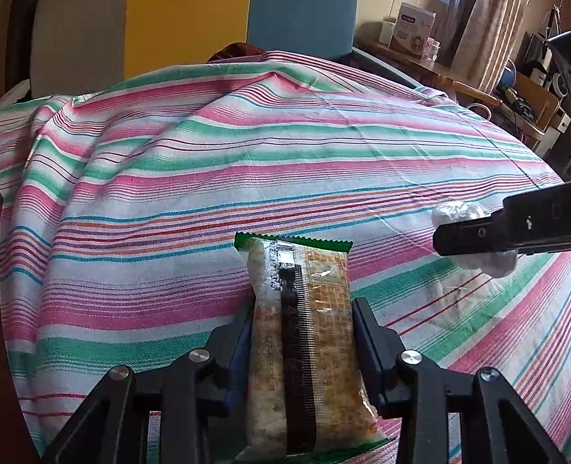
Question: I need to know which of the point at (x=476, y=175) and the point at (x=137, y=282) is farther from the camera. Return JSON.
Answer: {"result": "point at (x=476, y=175)"}

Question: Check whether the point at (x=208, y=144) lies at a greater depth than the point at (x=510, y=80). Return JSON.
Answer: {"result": false}

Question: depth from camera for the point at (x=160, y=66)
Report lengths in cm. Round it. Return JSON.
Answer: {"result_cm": 66}

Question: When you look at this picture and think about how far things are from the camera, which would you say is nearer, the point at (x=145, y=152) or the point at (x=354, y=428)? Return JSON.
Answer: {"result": "point at (x=354, y=428)"}

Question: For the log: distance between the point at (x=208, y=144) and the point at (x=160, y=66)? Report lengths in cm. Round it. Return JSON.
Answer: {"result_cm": 69}

